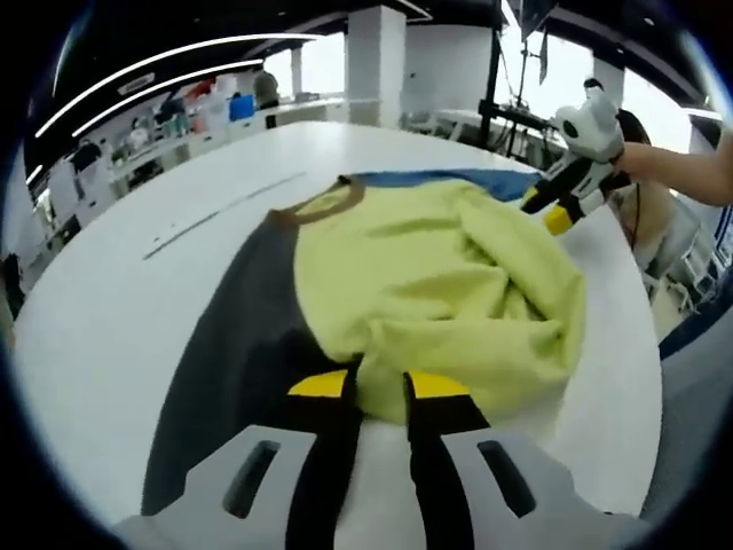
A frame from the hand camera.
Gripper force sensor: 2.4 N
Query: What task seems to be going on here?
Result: Folding or arranging a garment.
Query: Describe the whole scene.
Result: A long-sleeved top with yellow-green, dark grey and blue parts lies on a large white table, with gripper jaws with yellow tips in the foreground. A hand on the right holds another gripper near the garment. Behind the table is a bright room with worktops, ceiling light strips, windows and people.
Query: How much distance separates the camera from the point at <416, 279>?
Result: 0.162 metres
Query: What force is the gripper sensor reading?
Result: The gripper force sensor reads 2.4 N.
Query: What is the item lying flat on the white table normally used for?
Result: Wearing on the upper body.
